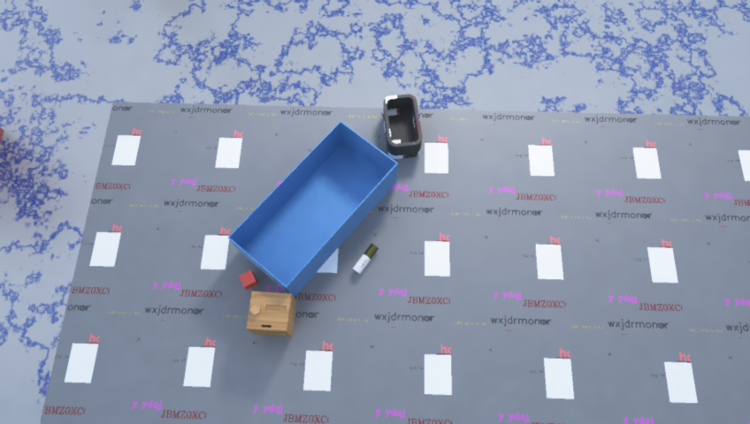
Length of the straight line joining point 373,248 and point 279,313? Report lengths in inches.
9 in
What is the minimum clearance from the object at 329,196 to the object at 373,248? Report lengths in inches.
2 in
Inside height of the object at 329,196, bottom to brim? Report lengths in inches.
3 in
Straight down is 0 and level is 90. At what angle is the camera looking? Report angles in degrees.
20°
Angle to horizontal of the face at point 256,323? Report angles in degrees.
0°
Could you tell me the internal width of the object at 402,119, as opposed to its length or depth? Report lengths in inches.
2 in
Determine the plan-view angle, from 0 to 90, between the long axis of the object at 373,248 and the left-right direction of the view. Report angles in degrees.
55°
